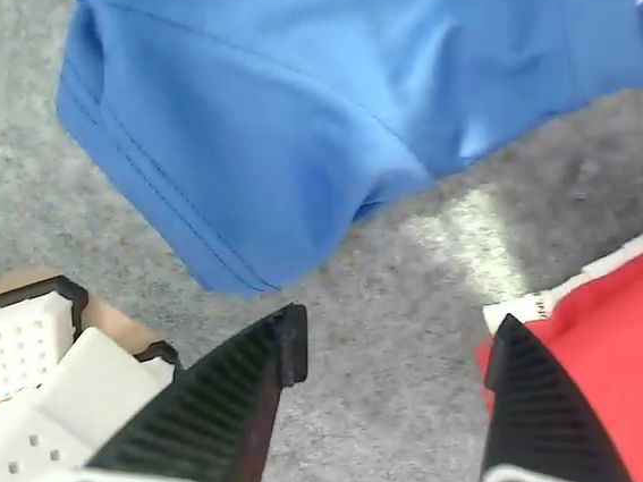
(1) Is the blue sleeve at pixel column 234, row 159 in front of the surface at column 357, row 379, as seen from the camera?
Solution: Yep.
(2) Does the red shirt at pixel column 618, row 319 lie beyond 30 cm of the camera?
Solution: Nope.
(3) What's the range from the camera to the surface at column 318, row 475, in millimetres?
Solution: The camera is 285 mm from the surface at column 318, row 475.
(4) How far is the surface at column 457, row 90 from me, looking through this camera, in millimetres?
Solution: Estimated at 168 mm.
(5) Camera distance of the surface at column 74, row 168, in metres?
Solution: The depth is 0.212 m.
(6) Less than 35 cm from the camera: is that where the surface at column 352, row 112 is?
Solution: Yep.
